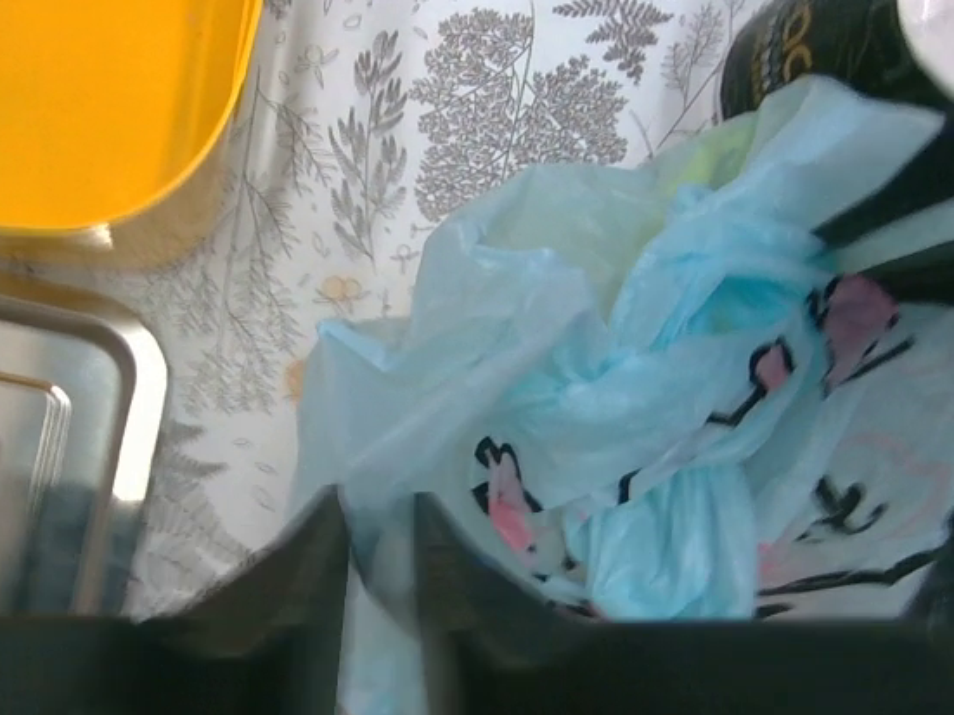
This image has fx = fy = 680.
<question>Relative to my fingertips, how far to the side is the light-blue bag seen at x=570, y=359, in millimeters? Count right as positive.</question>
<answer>45</answer>
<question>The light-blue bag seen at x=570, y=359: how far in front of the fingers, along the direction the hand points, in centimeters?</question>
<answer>3.4</answer>
